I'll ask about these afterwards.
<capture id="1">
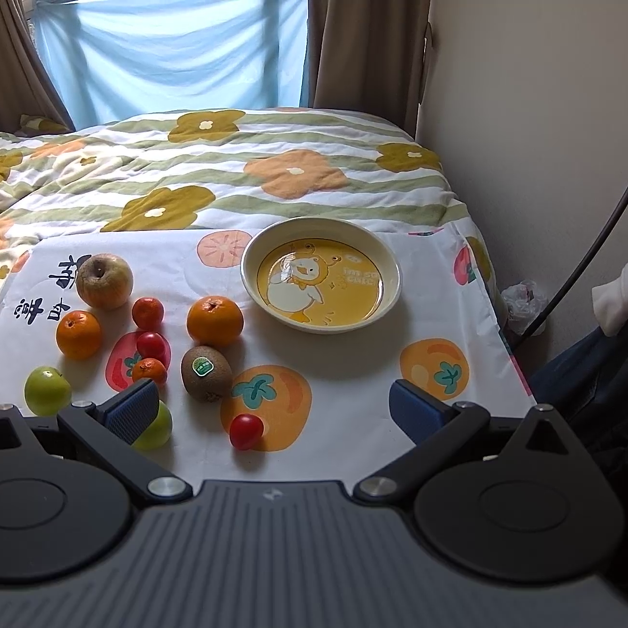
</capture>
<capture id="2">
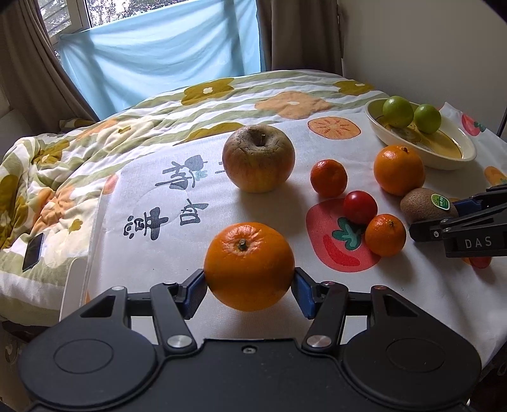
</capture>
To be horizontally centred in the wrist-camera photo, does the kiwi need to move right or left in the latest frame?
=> left
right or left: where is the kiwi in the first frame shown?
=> left
